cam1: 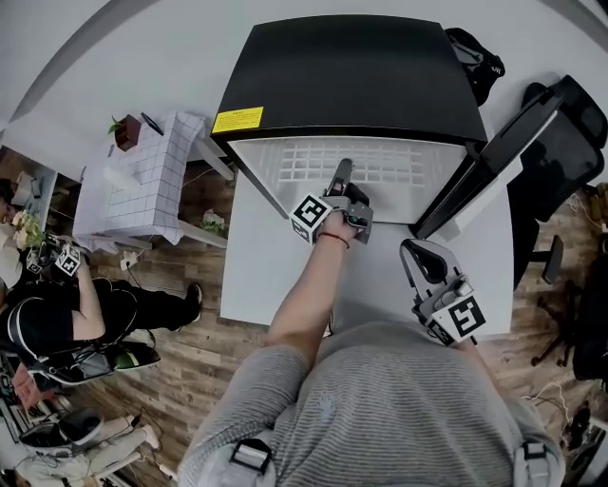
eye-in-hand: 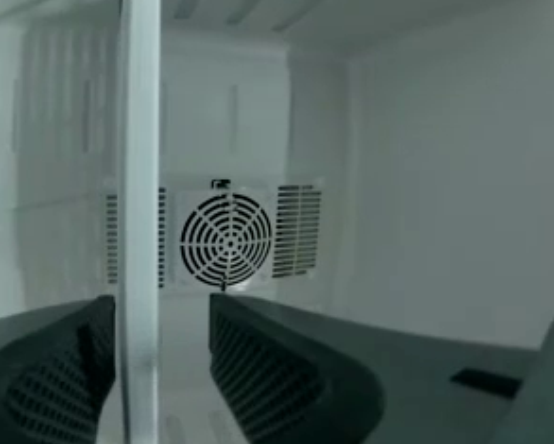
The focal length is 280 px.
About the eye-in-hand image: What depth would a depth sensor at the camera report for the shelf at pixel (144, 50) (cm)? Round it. About 5 centimetres
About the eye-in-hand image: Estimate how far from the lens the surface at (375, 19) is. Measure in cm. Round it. About 19 centimetres
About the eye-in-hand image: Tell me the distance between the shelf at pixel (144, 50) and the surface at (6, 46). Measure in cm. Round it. About 19 centimetres
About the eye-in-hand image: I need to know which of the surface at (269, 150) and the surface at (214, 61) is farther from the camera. The surface at (269, 150)
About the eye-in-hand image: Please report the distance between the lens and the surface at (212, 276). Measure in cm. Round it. About 24 centimetres
